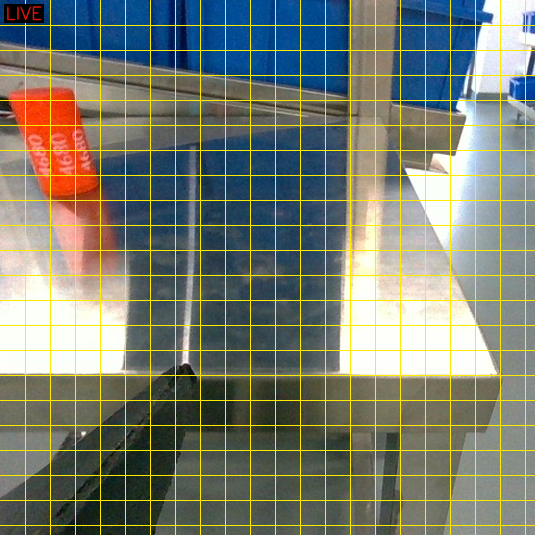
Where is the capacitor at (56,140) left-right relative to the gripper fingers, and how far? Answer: left: 240 mm
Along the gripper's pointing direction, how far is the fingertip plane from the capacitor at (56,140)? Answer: about 294 mm
